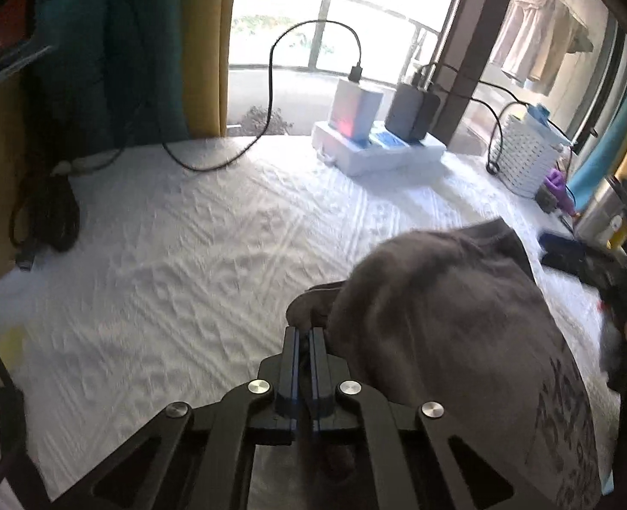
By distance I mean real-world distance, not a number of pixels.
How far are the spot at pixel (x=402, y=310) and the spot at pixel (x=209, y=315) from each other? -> ~9.6 centimetres
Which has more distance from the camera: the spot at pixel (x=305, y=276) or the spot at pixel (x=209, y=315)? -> the spot at pixel (x=305, y=276)
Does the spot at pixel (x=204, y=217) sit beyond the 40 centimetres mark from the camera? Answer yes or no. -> no
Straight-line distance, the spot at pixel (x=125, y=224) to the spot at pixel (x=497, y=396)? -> ~26.0 centimetres
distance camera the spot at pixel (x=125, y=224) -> ~15.1 centimetres
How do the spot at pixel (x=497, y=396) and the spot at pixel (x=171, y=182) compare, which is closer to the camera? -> the spot at pixel (x=497, y=396)
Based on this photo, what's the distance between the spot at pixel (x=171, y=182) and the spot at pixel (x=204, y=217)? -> ~5.4 centimetres
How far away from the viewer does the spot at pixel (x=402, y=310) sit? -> ~11.2 centimetres
